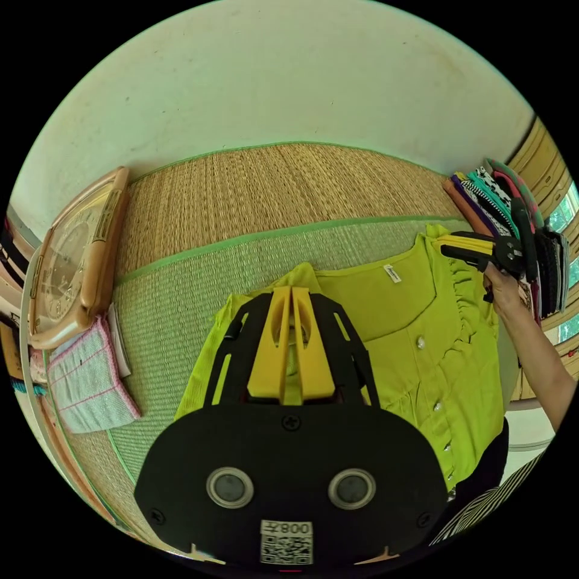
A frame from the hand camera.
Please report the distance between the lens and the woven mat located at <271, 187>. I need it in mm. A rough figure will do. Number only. 363
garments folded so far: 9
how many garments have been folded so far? 9 garments have been folded so far.
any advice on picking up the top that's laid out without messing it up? grip it gently by both shoulders and lift slowly so the ruffles and buttons don't snag.
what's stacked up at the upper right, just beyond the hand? a pile of folded clothes or fabric
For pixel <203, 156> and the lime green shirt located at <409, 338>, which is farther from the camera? pixel <203, 156>
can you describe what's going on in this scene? a bright yellow-green top is laid out on a woven mat, with a black and yellow gripper in front of it. a hand on the right is holding another gripper at the garment's shoulder. there's a pile of folded fabric on the right and a cloth with pink trim on the left.
